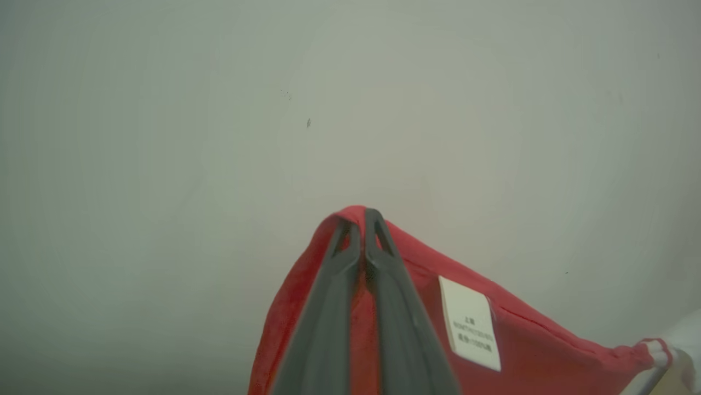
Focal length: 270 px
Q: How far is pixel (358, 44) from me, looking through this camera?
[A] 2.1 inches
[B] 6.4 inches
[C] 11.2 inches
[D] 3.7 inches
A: C
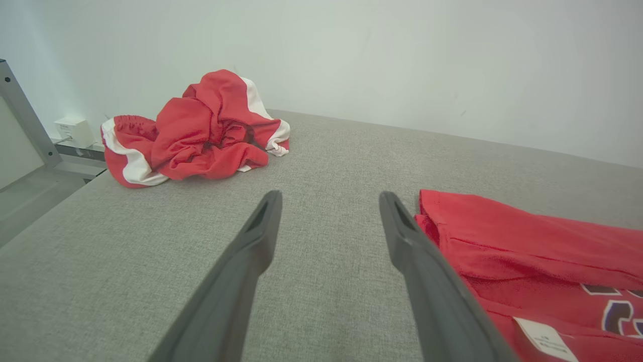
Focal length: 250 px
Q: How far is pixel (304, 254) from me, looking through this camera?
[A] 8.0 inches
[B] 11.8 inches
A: A
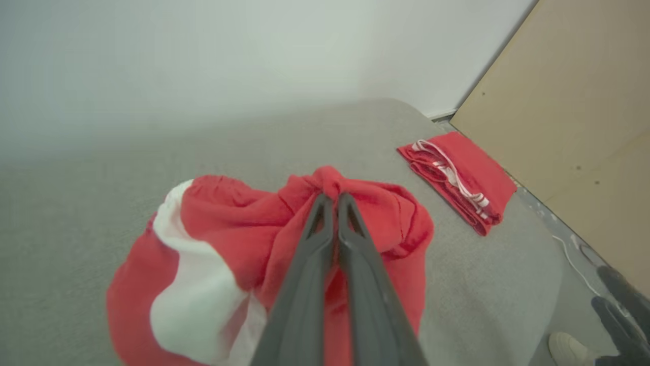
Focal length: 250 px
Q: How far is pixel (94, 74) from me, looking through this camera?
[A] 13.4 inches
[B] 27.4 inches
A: A
